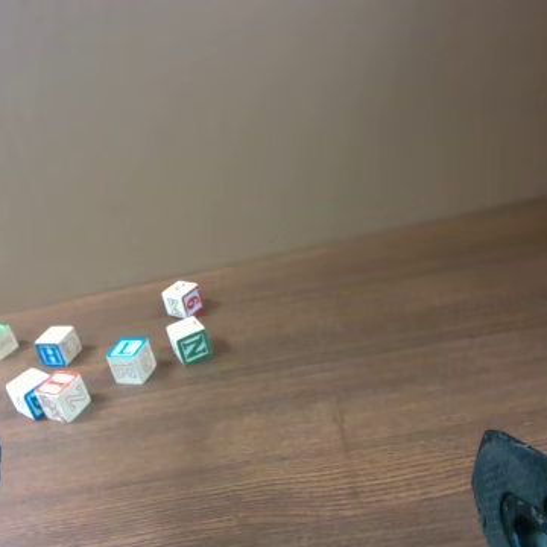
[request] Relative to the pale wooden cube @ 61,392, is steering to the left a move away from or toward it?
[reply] Toward
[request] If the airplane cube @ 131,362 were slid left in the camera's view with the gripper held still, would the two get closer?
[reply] No
